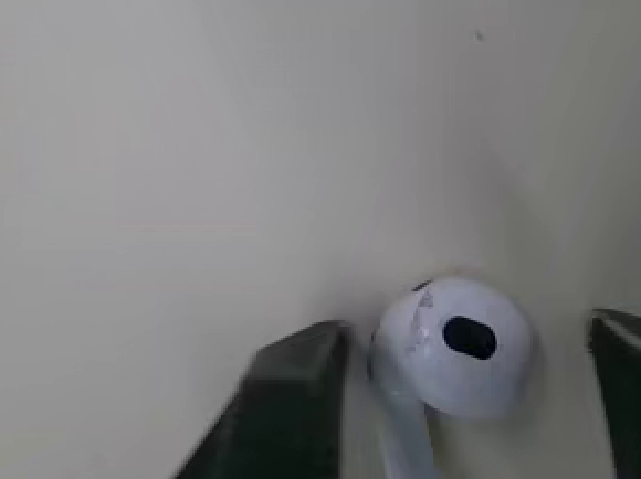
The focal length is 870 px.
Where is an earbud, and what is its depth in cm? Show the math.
Position in the image: (454, 343)
Edge pixels: (383, 449), (500, 293)
Apparent size = √((500 − 383)² + (449 − 293)²) = 195 px
Real size ≈ 2.3 cm
Depth = focal length × real size / apparent size = 870 × 2.3 / 195 = 10.3 cm
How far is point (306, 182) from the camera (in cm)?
9.7
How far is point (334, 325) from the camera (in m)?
0.097
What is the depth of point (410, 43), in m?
0.093
